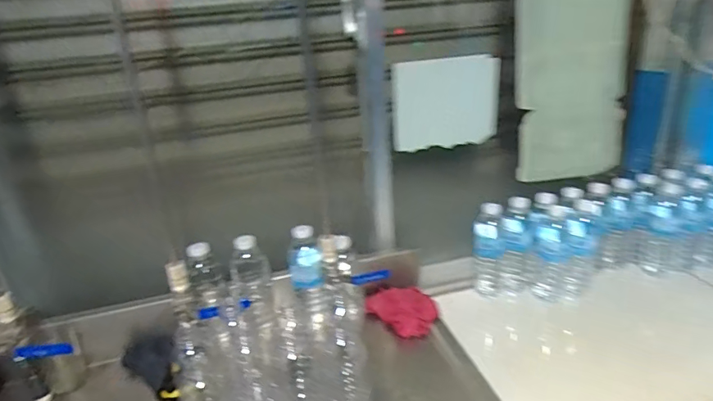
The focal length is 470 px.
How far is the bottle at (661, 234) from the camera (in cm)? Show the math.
Edges: (671, 182), (653, 275)
Physical span ≈ 20.6 cm
Apparent span = √((671 - 653)² + (275 - 182)²) = 95 px
Distance = focal length · physical span / apparent span = 470 · 20.6 / 95 = 101.9 cm
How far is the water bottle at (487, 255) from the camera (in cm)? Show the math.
Edges: (487, 202), (487, 296)
Physical span ≈ 20.3 cm
Apparent span = 296 - 202 = 94 px
Distance = focal length · physical span / apparent span = 470 · 20.3 / 94 = 101.5 cm
